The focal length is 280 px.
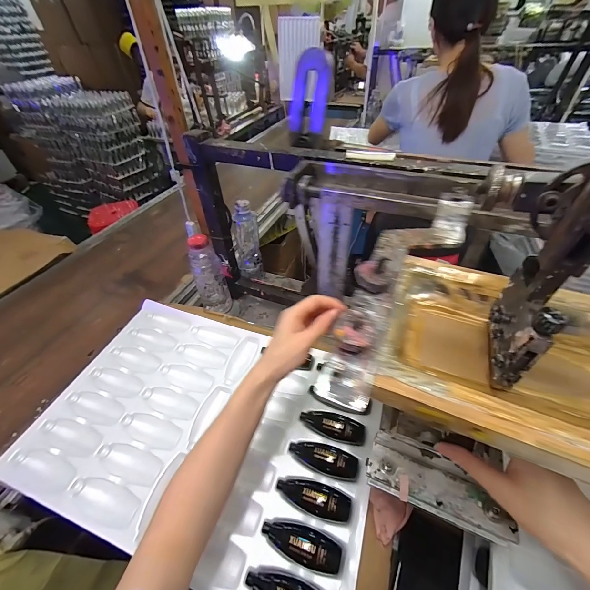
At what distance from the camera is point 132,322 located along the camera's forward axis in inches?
24.88

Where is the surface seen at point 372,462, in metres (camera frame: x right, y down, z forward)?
(0.085, 0.182, 0.308)

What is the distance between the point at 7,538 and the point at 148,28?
82.1 cm

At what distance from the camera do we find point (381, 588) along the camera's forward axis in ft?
1.112

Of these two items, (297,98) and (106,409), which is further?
(106,409)

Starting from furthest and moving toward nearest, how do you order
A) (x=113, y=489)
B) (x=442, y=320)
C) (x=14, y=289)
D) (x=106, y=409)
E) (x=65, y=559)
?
(x=14, y=289) → (x=65, y=559) → (x=106, y=409) → (x=113, y=489) → (x=442, y=320)

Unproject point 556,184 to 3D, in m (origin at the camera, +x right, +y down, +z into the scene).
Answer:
(0.153, -0.065, 0.166)

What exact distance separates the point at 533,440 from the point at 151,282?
88.6cm

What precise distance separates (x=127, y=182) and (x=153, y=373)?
212.6 cm

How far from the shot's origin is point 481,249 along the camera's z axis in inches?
14.69

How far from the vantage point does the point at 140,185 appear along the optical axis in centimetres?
222.9

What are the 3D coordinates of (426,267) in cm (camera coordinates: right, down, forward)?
(13.3, -2.8, 28.9)

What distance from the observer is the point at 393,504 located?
38.5 centimetres

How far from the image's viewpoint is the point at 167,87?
427 mm

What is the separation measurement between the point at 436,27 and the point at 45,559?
172.5 cm

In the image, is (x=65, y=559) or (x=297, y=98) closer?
(x=297, y=98)

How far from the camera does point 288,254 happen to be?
1485 millimetres

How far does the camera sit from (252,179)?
1.244 metres

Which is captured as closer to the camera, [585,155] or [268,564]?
[268,564]

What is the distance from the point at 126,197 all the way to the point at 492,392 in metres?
2.549

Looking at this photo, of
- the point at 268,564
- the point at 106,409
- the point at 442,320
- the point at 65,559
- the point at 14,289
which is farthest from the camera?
the point at 14,289

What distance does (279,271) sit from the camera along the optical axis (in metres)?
1.505

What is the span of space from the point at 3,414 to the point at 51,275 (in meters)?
0.484
